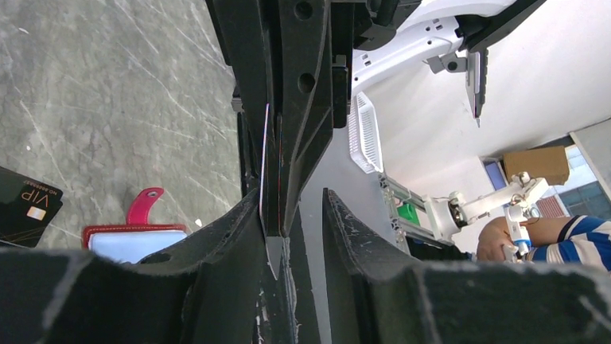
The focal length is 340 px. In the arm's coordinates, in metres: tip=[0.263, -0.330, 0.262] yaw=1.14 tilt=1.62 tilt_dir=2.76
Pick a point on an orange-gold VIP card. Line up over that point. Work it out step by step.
Orange-gold VIP card: at (17, 204)
Where the gripper would land: (67, 317)
Offset right in the image ≈ -0.073 m
Offset up in the image ≈ 0.065 m
Image right, in the arm's axes = (cos(yaw), sin(yaw)) = (cos(1.14), sin(1.14)) = (0.418, 0.909)
Image up, in the arm's axes = (-sin(yaw), cos(yaw)) = (-0.909, 0.418)
Move = offset right × image right + offset up × image up = -0.073 × (0.418, 0.909) + 0.065 × (-0.909, 0.418) = (-0.090, -0.039) m
New position = tip + move = (0.263, -0.330) + (-0.090, -0.039) = (0.173, -0.369) m
Distance to move = √((-0.090)² + (-0.039)²) = 0.098 m
Lined up before the move (within 0.02 m)? 0.098 ≥ 0.02, so no
